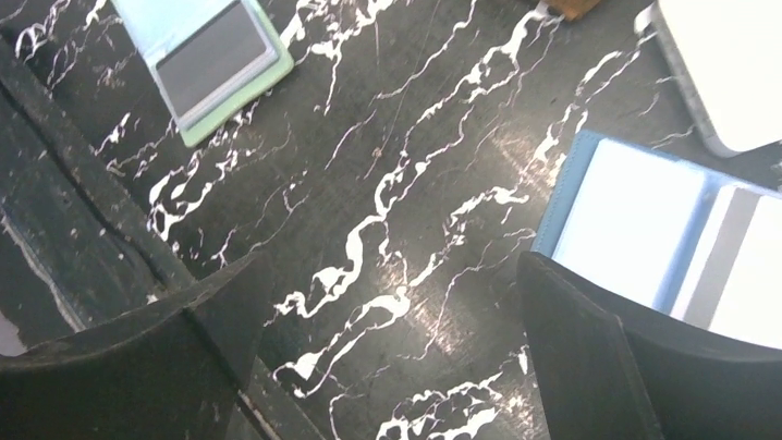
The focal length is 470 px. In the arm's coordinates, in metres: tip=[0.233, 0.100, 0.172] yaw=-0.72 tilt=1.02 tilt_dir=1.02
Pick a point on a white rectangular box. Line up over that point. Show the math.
White rectangular box: at (765, 38)
Spot straight below the gripper: (448, 257)
Offset right in the image ≈ 0.176 m
Offset up in the image ≈ 0.115 m
Image right, in the arm's axes = (cos(yaw), sin(yaw)) = (cos(-0.72), sin(-0.72)) = (0.752, -0.659)
Image up, in the arm's axes = (-sin(yaw), cos(yaw)) = (0.659, 0.752)
Move = offset right × image right + offset up × image up = 0.176 × (0.752, -0.659) + 0.115 × (0.659, 0.752) = (0.208, -0.030) m
Goal = tip + move = (0.233, 0.100) + (0.208, -0.030) = (0.441, 0.070) m
Length of the move = √(0.208² + (-0.030)²) = 0.210 m
Lined up to begin with (within 0.02 m)? 0.210 ≥ 0.02, so no
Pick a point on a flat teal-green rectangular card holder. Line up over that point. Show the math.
Flat teal-green rectangular card holder: at (203, 33)
Spot straight below the gripper: (448, 257)
Offset right in the image ≈ -0.180 m
Offset up in the image ≈ 0.167 m
Image right, in the arm's axes = (cos(yaw), sin(yaw)) = (cos(-0.72), sin(-0.72)) = (0.752, -0.659)
Image up, in the arm's axes = (-sin(yaw), cos(yaw)) = (0.659, 0.752)
Move = offset right × image right + offset up × image up = -0.180 × (0.752, -0.659) + 0.167 × (0.659, 0.752) = (-0.025, 0.244) m
Goal = tip + move = (0.233, 0.100) + (-0.025, 0.244) = (0.208, 0.344) m
Length of the move = √((-0.025)² + 0.244²) = 0.245 m
Lined up to begin with (within 0.02 m)? 0.245 ≥ 0.02, so no
